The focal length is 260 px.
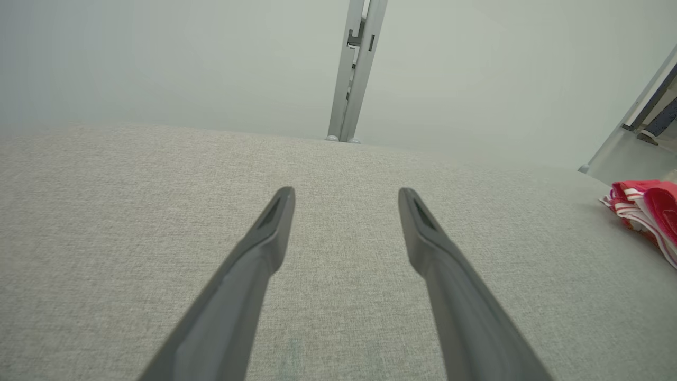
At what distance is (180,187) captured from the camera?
0.808ft

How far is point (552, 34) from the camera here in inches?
25.71

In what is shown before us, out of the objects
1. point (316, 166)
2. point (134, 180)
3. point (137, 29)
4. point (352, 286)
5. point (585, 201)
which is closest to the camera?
point (352, 286)

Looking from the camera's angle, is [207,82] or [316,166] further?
[207,82]

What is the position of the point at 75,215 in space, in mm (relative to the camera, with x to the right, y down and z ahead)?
(-217, 29, 197)

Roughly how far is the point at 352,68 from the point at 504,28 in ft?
1.294

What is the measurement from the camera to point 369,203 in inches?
10.86

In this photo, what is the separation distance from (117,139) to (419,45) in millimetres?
626

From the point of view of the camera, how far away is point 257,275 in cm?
7.0

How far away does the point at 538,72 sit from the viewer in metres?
0.708

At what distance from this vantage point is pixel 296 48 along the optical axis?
569 millimetres

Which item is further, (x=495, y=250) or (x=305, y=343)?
(x=495, y=250)

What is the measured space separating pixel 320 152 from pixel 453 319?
0.317m

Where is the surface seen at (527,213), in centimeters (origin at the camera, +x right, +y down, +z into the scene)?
(23.7, 4.2, 32.0)

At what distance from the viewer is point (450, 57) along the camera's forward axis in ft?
2.122

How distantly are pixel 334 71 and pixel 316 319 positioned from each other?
56.9cm

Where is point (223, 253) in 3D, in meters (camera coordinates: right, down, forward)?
(-0.090, 0.056, 0.196)

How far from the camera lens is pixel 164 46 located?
20.45 inches

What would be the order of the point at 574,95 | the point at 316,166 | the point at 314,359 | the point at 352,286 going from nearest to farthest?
the point at 314,359 < the point at 352,286 < the point at 316,166 < the point at 574,95

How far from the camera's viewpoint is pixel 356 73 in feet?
2.066

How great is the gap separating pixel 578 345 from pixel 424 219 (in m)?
0.220

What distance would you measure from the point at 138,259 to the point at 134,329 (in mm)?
52

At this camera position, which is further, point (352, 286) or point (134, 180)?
point (134, 180)
